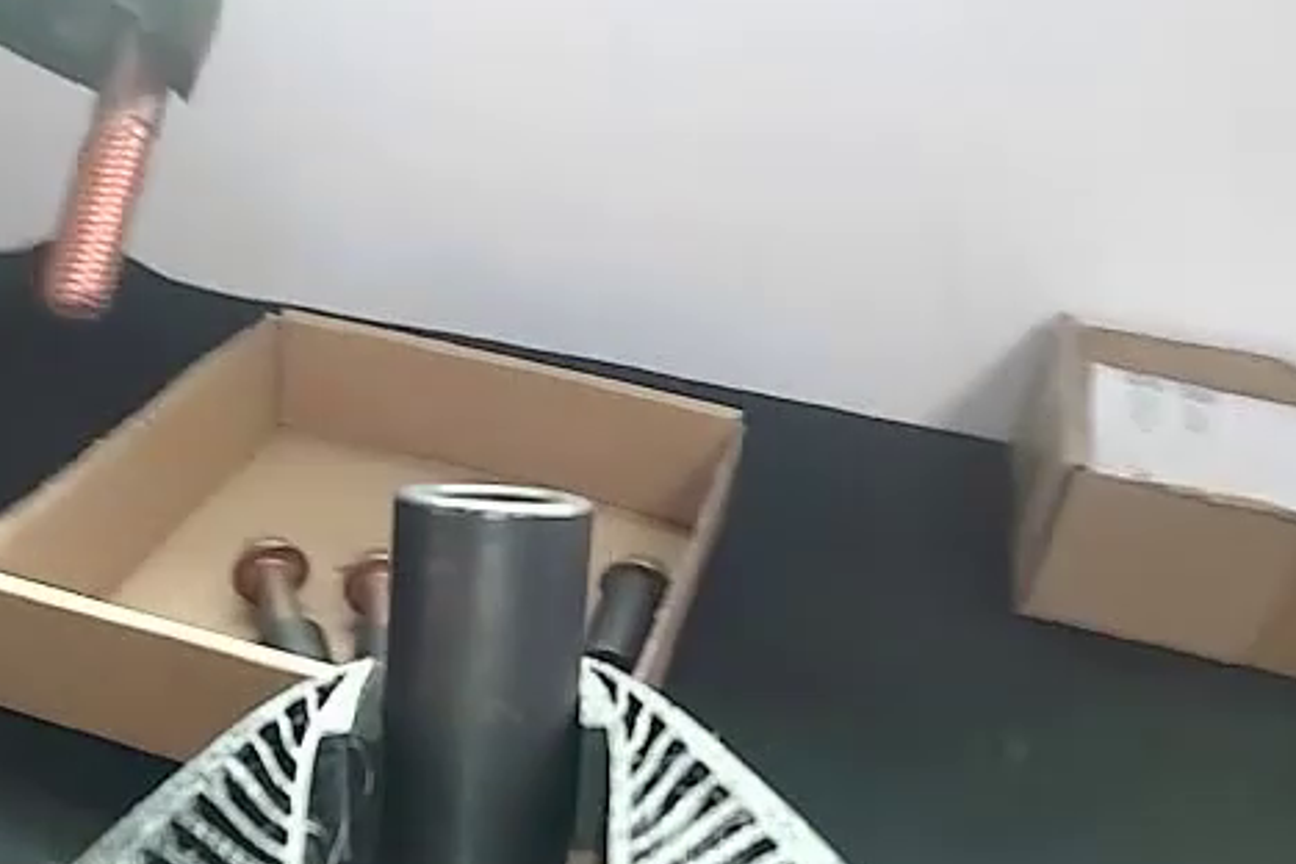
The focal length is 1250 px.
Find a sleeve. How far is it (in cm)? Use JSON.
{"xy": [491, 588], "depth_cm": 11.4}
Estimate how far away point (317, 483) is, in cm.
39.7
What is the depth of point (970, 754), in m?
0.322
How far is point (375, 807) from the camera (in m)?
0.118
